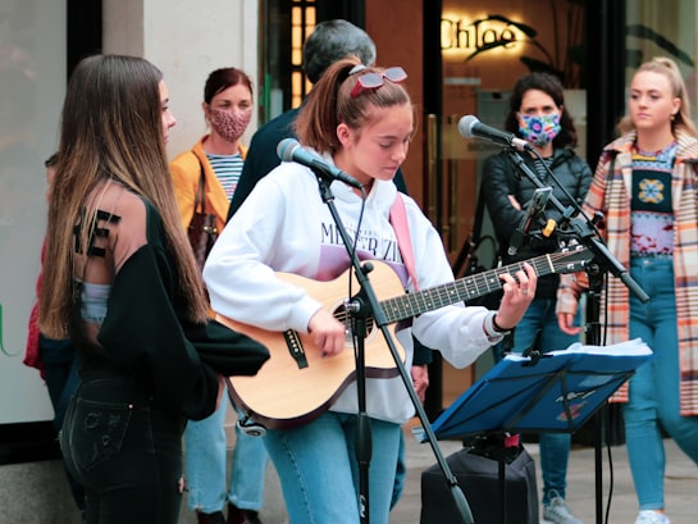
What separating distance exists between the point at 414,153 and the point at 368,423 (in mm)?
14305

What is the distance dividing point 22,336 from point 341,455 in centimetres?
697

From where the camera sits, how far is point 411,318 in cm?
836

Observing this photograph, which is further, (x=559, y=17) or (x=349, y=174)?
(x=559, y=17)

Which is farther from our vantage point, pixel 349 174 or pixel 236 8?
pixel 236 8

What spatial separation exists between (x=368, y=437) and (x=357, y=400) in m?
0.43

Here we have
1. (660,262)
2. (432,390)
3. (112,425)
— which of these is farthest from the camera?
(432,390)

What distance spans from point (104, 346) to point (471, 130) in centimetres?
171

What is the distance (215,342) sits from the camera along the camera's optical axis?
24.9ft

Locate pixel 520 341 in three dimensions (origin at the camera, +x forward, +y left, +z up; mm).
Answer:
(16056, -850, -393)

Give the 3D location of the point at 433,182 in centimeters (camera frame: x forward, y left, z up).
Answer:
(2164, -56, 53)

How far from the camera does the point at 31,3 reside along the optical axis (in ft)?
49.5

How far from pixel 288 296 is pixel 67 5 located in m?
7.31

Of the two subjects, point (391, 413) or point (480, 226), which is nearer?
point (391, 413)

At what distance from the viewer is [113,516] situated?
7372 millimetres

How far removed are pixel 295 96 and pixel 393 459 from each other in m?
11.4

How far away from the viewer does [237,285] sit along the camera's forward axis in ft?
26.8

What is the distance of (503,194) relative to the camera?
15.7 metres

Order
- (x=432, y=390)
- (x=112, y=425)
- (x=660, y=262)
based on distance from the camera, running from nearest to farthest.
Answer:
(x=112, y=425), (x=660, y=262), (x=432, y=390)

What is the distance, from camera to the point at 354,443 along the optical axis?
8.14 meters

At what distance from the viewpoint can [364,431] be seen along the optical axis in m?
7.50

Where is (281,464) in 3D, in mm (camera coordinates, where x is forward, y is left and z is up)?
(8178, 171, -511)

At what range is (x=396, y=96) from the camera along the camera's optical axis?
27.4 ft
